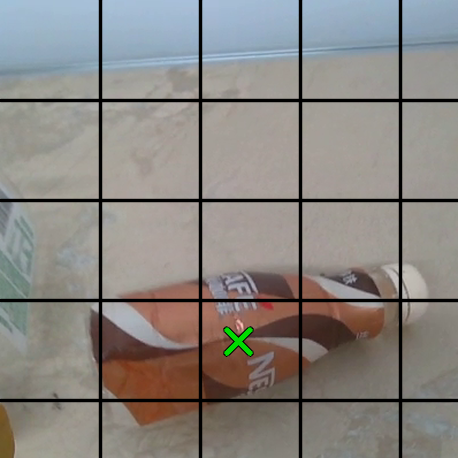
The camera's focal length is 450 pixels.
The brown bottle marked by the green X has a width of 0.052 meters.
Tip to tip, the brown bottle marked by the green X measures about 0.160 meters.
